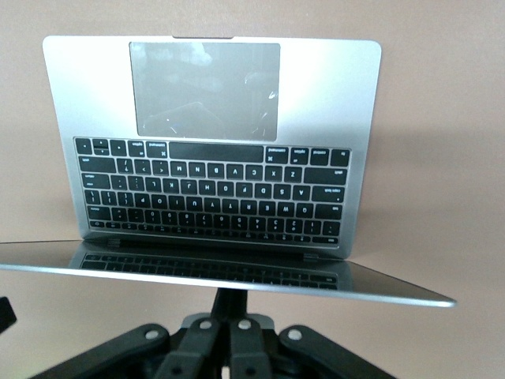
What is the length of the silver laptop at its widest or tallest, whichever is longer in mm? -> 301
